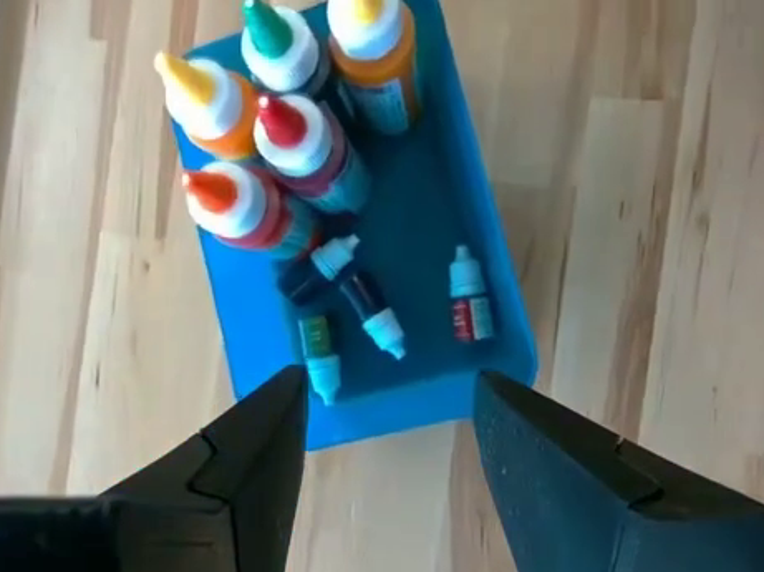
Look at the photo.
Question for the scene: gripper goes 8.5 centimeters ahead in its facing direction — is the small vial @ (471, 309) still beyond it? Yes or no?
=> yes
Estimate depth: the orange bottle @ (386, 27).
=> approx. 19.5 centimeters
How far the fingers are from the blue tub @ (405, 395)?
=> approx. 16.8 centimeters
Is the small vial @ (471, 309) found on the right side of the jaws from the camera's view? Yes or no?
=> yes
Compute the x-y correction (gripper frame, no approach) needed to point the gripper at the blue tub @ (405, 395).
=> right: 1.7 centimeters, then down: 8.2 centimeters
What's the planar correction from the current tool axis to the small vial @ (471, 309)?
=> right: 4.7 centimeters, then down: 3.6 centimeters
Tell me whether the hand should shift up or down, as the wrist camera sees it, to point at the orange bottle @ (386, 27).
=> up
